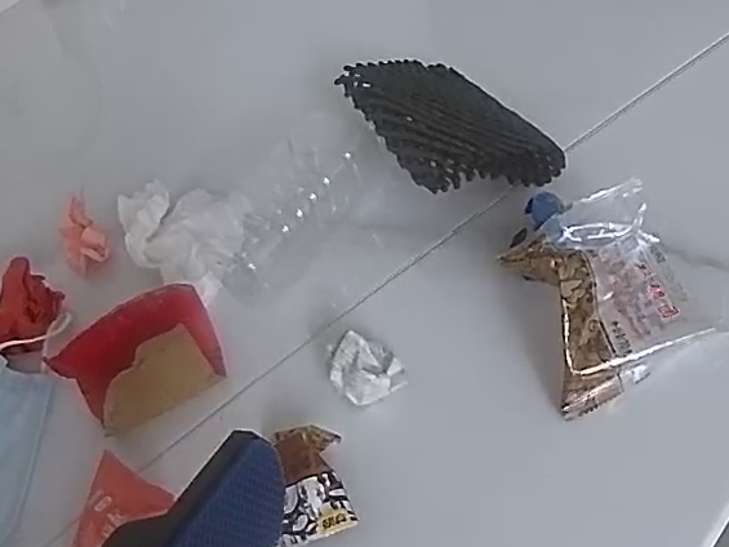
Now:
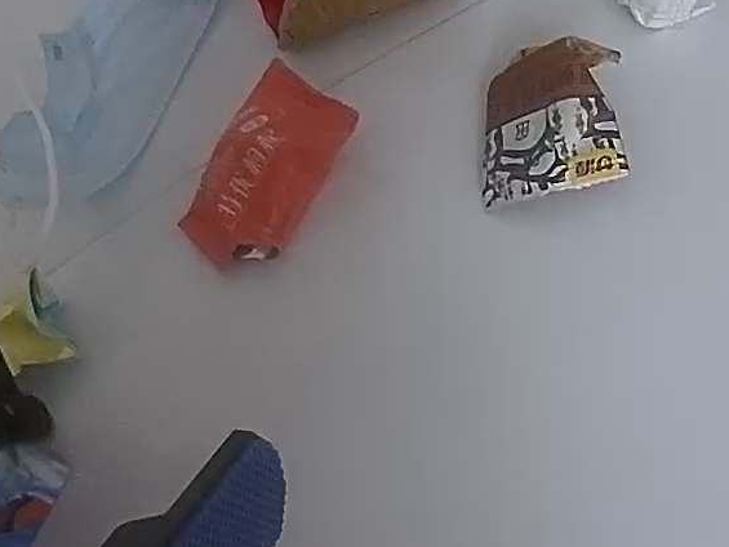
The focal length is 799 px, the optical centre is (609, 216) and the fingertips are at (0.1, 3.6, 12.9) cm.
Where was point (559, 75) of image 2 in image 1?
[300, 462]
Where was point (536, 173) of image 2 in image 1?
[296, 529]
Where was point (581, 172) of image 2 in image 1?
[326, 526]
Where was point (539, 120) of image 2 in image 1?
[293, 493]
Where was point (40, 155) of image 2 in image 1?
out of view
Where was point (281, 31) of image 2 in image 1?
[105, 424]
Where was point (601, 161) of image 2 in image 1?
[338, 517]
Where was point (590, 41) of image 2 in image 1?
[319, 428]
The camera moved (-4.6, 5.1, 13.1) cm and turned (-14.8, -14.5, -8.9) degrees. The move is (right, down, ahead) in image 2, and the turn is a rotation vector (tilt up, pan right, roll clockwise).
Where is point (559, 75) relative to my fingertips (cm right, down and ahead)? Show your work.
Same point in image 1: (300, 462)
Lens distortion: too large to triangulate
Depth ≈ 26.6 cm
Right of the camera = (x − centre x) × depth ÷ focal length = (559 − 609) × 26.6 ÷ 799 = -1.7 cm
Down from the camera = (y − centre y) × depth ÷ focal length = (75 − 216) × 26.6 ÷ 799 = -4.7 cm
From the fingertips = (right, down, depth) − fingertips = (-1.7, -4.7, 26.6) − (0.1, 3.6, 12.9) = (-1.8, -8.3, 13.7) cm
If I closed now, would that point be between the fingertips? no
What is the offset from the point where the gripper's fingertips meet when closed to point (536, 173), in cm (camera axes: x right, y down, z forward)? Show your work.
Same point in image 1: (296, 529)
Lens distortion: too large to triangulate
Depth ≈ 26.1 cm
Right of the camera = (x − centre x) × depth ÷ focal length = (536 − 609) × 26.1 ÷ 799 = -2.4 cm
Down from the camera = (y − centre y) × depth ÷ focal length = (173 − 216) × 26.1 ÷ 799 = -1.4 cm
From the fingertips = (right, down, depth) − fingertips = (-2.4, -1.4, 26.1) − (0.1, 3.6, 12.9) = (-2.5, -5.0, 13.2) cm
If I closed now, would that point be between the fingertips? no
